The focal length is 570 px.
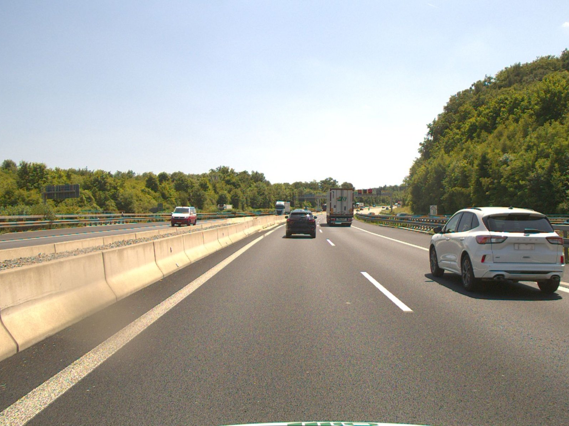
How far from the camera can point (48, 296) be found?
24.5 ft

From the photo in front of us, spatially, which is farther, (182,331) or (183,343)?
(182,331)

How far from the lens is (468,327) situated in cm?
775

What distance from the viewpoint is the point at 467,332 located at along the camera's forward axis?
24.3 ft

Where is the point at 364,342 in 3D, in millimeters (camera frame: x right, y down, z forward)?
(954, 1475, 6822)

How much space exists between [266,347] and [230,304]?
3.07 meters

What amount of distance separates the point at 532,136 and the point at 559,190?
42.0ft

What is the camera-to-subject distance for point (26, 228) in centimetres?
4266

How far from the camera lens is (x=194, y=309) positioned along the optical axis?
29.2 ft

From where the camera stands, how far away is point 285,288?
11.6 meters

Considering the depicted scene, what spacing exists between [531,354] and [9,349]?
18.3ft

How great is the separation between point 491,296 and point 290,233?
23.1 m

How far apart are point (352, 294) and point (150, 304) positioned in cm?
373

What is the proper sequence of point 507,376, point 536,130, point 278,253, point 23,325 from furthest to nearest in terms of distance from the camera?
point 536,130 > point 278,253 > point 23,325 > point 507,376

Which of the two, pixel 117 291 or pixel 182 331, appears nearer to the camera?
pixel 182 331

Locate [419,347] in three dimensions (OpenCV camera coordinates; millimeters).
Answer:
(1543, 1471, 6553)

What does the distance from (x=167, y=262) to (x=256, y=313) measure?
607 cm

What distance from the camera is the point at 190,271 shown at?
592 inches

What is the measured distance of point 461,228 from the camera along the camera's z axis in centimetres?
1237

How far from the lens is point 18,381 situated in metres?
5.22

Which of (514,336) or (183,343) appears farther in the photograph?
(514,336)

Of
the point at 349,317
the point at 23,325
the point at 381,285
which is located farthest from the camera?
the point at 381,285

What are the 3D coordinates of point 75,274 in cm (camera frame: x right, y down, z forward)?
(-301, 85, 837)
